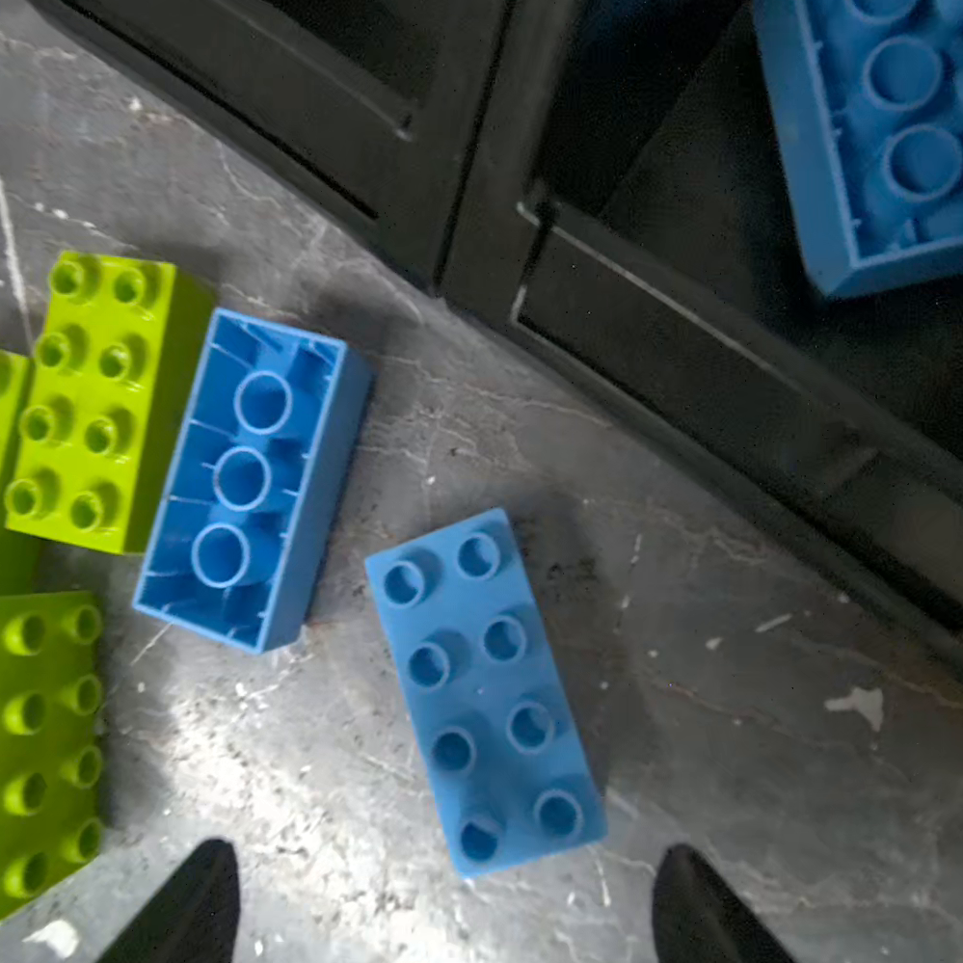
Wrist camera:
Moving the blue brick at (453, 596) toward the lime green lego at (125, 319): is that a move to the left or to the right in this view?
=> left
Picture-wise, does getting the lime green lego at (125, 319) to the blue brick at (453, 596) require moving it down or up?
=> down
